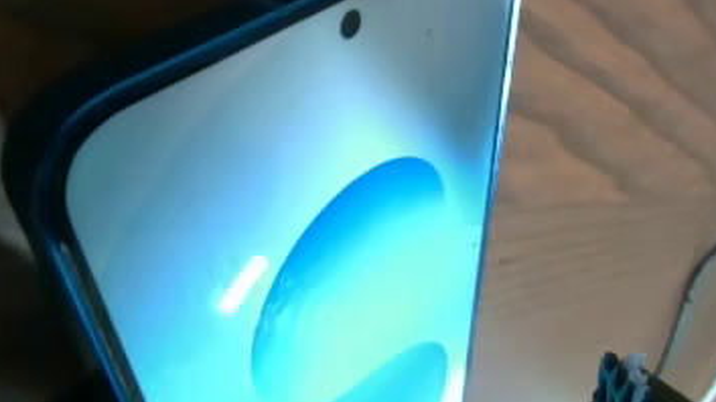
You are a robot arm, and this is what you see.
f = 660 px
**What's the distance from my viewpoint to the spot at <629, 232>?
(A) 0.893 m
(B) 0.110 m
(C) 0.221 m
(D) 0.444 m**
(C)

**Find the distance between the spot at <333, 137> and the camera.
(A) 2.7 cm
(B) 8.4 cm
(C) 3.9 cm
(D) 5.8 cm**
(B)

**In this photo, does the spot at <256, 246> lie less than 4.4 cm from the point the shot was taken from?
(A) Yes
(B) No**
(B)

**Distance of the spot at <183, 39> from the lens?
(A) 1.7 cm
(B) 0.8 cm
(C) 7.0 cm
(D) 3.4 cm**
(C)

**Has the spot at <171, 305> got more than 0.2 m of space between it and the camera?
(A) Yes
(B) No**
(B)

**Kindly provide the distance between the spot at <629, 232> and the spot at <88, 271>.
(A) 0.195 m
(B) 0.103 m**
(A)

